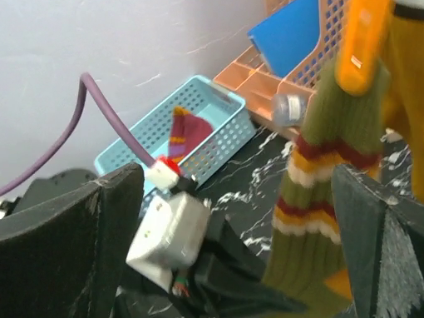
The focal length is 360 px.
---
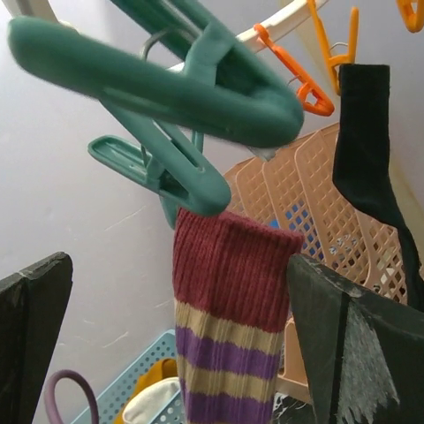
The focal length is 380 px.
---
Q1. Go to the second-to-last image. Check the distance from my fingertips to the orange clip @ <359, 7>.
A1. 3.6 inches

